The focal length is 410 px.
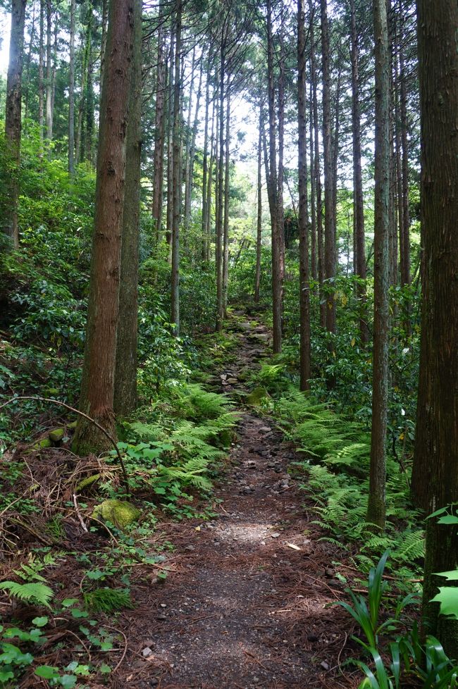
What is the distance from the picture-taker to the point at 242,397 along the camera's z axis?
10336 mm

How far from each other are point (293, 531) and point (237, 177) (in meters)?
31.9

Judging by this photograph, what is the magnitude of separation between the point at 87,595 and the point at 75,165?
18.8 metres

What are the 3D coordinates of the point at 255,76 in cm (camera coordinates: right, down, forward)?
(143, -1450, 2195)

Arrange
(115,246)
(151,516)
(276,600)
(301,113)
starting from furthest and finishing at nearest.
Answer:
1. (301,113)
2. (115,246)
3. (151,516)
4. (276,600)

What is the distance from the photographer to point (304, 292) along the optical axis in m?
9.48

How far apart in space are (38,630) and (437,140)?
3.58 m

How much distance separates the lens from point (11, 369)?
6031mm

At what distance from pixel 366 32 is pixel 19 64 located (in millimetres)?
9910

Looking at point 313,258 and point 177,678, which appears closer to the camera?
point 177,678

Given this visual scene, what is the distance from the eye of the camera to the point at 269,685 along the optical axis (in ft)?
7.27

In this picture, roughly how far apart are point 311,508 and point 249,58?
20992 mm

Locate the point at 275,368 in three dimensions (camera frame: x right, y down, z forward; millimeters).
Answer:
(1283, 656, 11289)

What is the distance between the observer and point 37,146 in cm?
1320

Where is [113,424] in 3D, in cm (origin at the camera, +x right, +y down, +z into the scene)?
(-139, 96, 489)

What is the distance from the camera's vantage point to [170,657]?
7.93 ft

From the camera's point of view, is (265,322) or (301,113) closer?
(301,113)

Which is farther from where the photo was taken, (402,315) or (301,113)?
(301,113)

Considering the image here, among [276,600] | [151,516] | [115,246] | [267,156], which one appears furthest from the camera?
[267,156]

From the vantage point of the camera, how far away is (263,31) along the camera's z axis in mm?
14992

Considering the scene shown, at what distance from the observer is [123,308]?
6.16 m

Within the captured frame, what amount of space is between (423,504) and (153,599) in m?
3.25

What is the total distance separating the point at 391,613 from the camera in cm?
267
